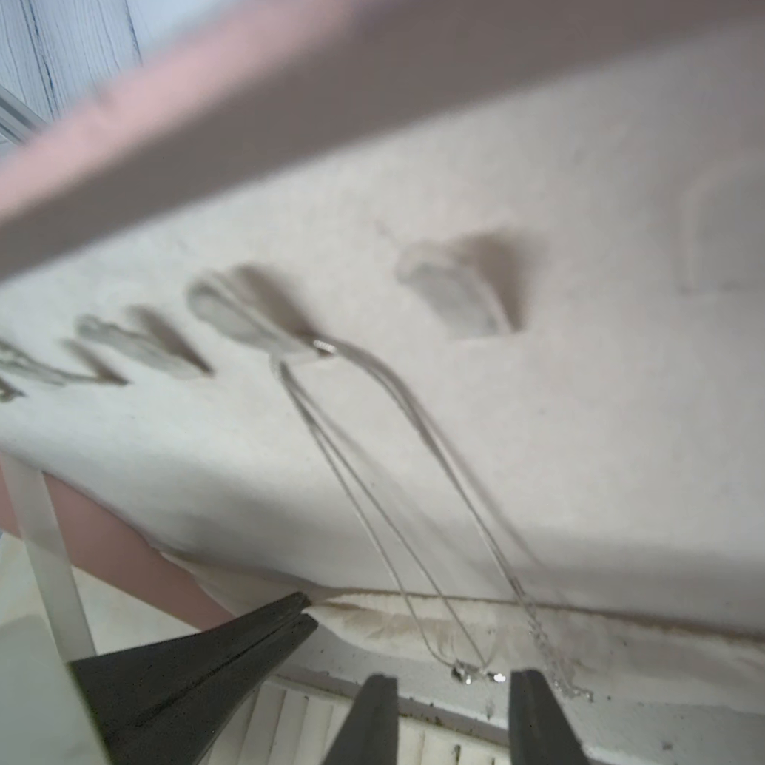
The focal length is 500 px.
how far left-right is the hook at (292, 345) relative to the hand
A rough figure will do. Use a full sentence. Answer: The left/right gap between the gripper fingers and the hook at (292, 345) measures 2 centimeters to the left.
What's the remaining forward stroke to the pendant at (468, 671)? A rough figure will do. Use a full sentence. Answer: Measured along the approach axis, the fingertips are short of the pendant at (468, 671) by 4 centimeters.
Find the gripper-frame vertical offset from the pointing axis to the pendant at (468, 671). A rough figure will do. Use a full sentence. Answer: For the arm to point straight at the pendant at (468, 671), its up/down shift in the gripper's own frame is 5 centimeters down.
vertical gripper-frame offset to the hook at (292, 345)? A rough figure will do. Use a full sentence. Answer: Viewed through the wrist-mounted camera, the hook at (292, 345) is displaced vertically from the gripper's boresight by 6 centimeters up.
